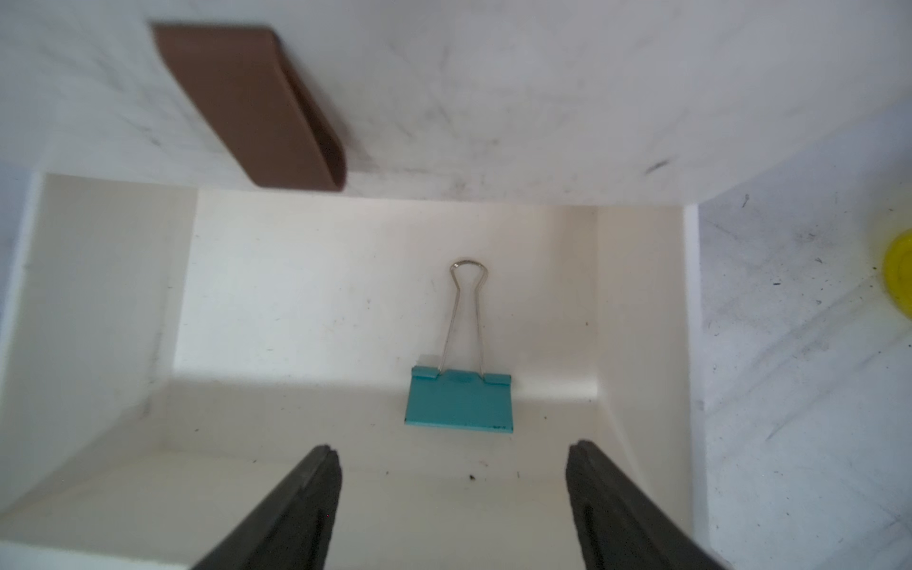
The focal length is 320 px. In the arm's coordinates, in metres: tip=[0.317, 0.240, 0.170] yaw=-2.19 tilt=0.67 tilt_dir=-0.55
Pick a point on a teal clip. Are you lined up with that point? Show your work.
Teal clip: pixel (459, 402)
Where the gripper would land if it went straight down: (458, 419)
Offset right in the picture ≈ 0.000 m
Offset up in the picture ≈ 0.007 m
Picture right, in the arm's axes = (cos(yaw), sin(yaw)) = (cos(-2.19), sin(-2.19)) = (-0.580, -0.814)
Picture up, in the arm's axes = (-sin(yaw), cos(yaw)) = (0.814, -0.580)
Move = offset right · picture right + offset up · picture up = 0.000 · (-0.580, -0.814) + 0.007 · (0.814, -0.580) = (0.006, -0.004) m
New position = tip + move = (0.317, 0.240) + (0.006, -0.004) = (0.323, 0.236) m
Distance to move = √(0.006² + (-0.004)²) = 0.007 m
Lined up (within 0.02 m)? 0.007 < 0.02, so yes
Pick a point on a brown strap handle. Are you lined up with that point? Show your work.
Brown strap handle: pixel (252, 108)
Where the gripper would land if it went straight down: (458, 419)
Offset right in the picture ≈ -0.036 m
Offset up in the picture ≈ 0.073 m
Picture right, in the arm's axes = (cos(yaw), sin(yaw)) = (cos(-2.19), sin(-2.19)) = (-0.580, -0.814)
Picture up, in the arm's axes = (-sin(yaw), cos(yaw)) = (0.814, -0.580)
Move = offset right · picture right + offset up · picture up = -0.036 · (-0.580, -0.814) + 0.073 · (0.814, -0.580) = (0.080, -0.013) m
New position = tip + move = (0.317, 0.240) + (0.080, -0.013) = (0.397, 0.227) m
Distance to move = √(0.080² + (-0.013)²) = 0.081 m
Lined up (within 0.02 m)? 0.081 ≥ 0.02, so no
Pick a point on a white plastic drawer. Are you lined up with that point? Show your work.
White plastic drawer: pixel (124, 296)
Where the gripper would land if it went straight down: (458, 419)
Offset right in the picture ≈ -0.152 m
Offset up in the picture ≈ 0.051 m
Picture right, in the arm's axes = (cos(yaw), sin(yaw)) = (cos(-2.19), sin(-2.19)) = (-0.580, -0.814)
Picture up, in the arm's axes = (-sin(yaw), cos(yaw)) = (0.814, -0.580)
Move = offset right · picture right + offset up · picture up = -0.152 · (-0.580, -0.814) + 0.051 · (0.814, -0.580) = (0.130, 0.094) m
New position = tip + move = (0.317, 0.240) + (0.130, 0.094) = (0.447, 0.334) m
Distance to move = √(0.130² + 0.094²) = 0.160 m
Lined up (within 0.02 m)? 0.160 ≥ 0.02, so no
